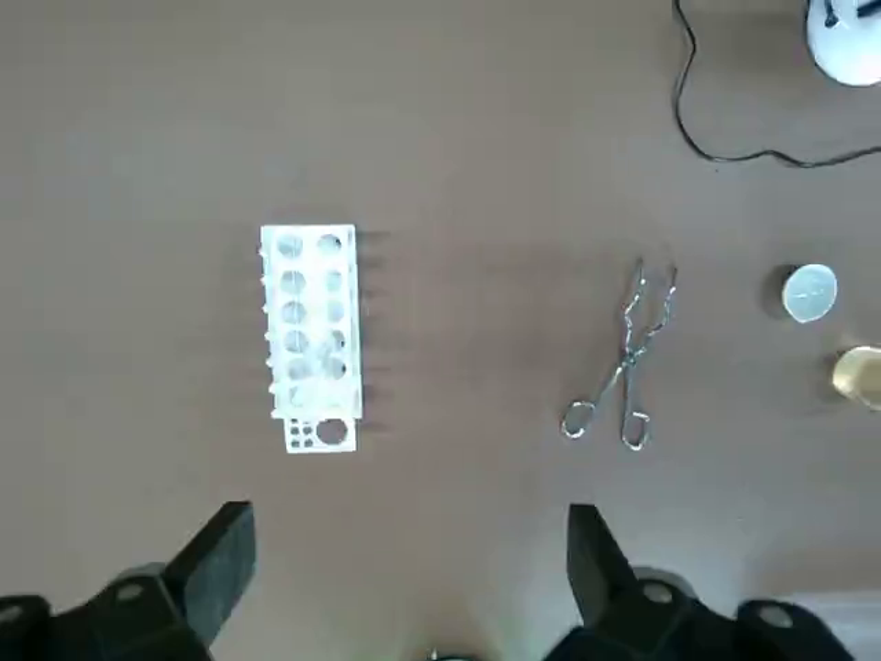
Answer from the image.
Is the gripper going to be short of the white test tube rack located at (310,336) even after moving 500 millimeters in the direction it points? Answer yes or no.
No
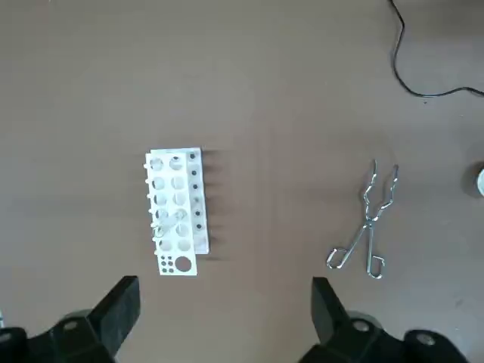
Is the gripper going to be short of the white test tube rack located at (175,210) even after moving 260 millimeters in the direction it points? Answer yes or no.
Yes
